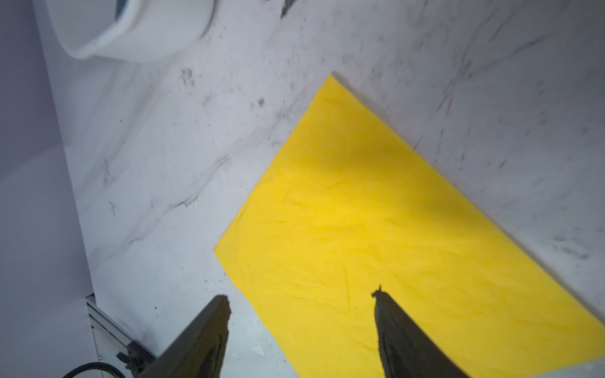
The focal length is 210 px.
Give the horizontal offset in the image from the fingertips to the paper napkin at x=377, y=229. 5.5cm right, roughly.
Find the depth of the paper napkin at x=377, y=229. Depth: 14.6cm.
